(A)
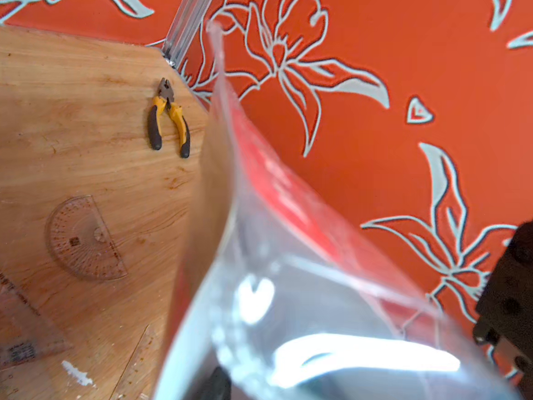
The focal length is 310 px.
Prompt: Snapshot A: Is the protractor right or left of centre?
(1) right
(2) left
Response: 2

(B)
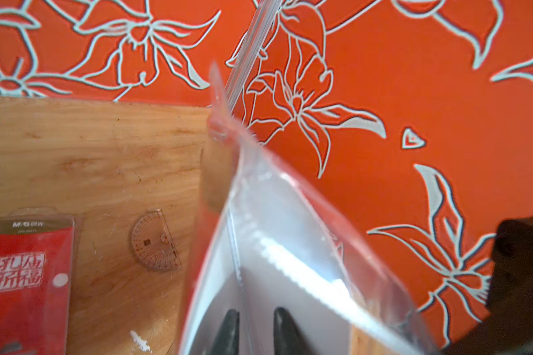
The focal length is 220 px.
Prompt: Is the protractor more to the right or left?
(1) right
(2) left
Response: 2

